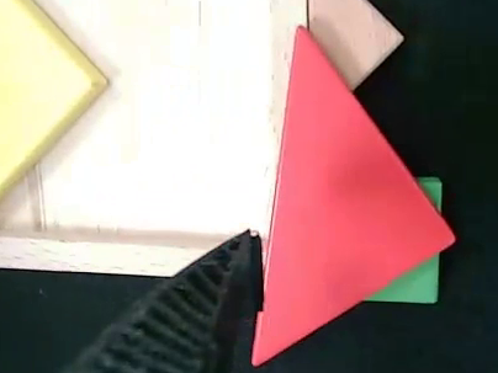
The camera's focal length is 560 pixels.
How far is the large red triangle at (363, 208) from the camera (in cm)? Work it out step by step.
Real size ≈ 4.7 cm
Endpoints: (275, 196), (447, 221)
Apparent size = √((447 - 275)² + (221 - 196)²) = 174 px
Depth = focal length × real size / apparent size = 560 × 4.7 / 174 = 15.1 cm
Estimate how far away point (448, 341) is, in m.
0.167
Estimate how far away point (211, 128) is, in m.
0.160
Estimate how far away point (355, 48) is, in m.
0.150
